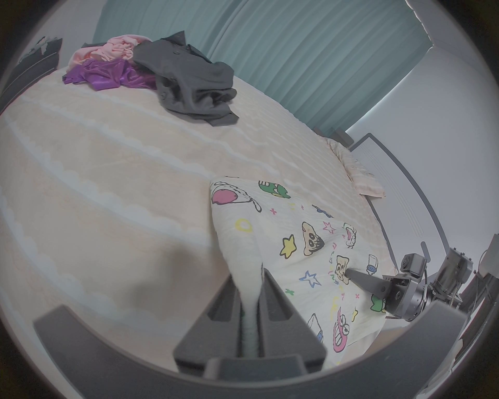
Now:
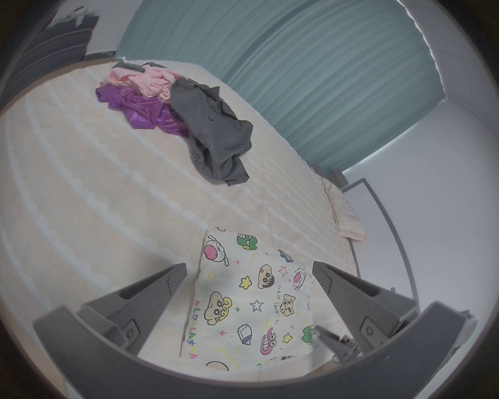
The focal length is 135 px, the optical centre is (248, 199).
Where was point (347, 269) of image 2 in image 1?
[374, 228]
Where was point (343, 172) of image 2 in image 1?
[346, 131]
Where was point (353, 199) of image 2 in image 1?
[363, 156]
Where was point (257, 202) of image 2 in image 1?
[255, 144]
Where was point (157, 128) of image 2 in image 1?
[121, 86]
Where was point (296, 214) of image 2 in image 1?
[308, 164]
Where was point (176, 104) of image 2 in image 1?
[138, 56]
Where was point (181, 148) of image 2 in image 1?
[148, 96]
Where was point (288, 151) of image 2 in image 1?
[283, 112]
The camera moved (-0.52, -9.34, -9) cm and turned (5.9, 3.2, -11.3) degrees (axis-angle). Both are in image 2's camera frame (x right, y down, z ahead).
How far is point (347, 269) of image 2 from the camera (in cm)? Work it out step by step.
In image 1: (374, 228)
Lens distortion: too large to triangulate
Estimated depth ≈ 71.2 cm
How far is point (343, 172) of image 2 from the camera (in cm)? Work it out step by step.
In image 1: (346, 131)
Lens distortion: too large to triangulate
Estimated depth ≈ 158.1 cm
